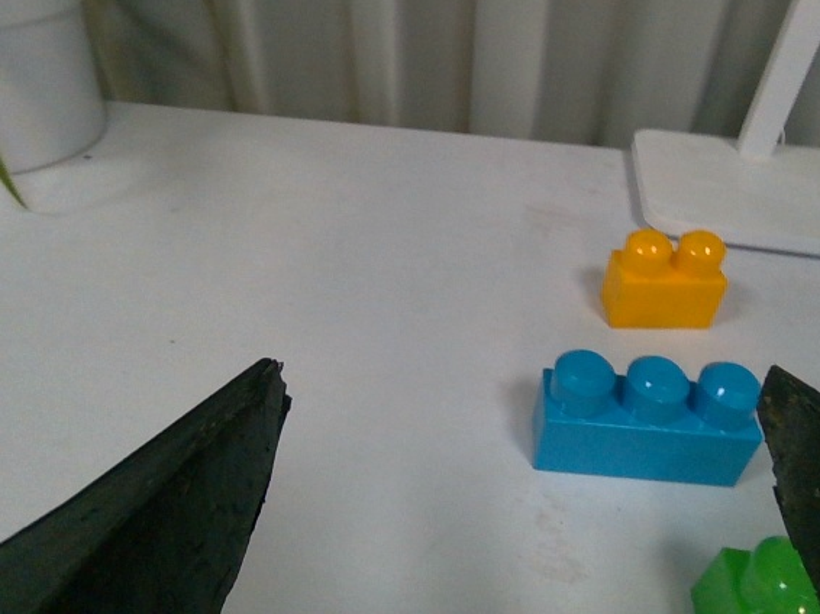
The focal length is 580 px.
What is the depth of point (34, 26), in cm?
43.9
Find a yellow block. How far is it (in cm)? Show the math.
Pixel: (664, 281)
Edges: (604, 278), (726, 278)
Size in pixels = 726 − 604 = 122 px
Real size ≈ 7.1 cm
Distance from the camera = focal length × real size ÷ size in pixels = 580 × 7.1 ÷ 122 = 33.8 cm
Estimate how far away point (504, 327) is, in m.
0.358
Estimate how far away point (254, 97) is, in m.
0.641
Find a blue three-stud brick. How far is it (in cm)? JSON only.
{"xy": [643, 419], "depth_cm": 25.1}
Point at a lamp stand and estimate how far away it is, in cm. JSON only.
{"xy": [777, 196], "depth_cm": 47.5}
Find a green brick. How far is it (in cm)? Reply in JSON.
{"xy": [754, 584], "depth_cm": 18.8}
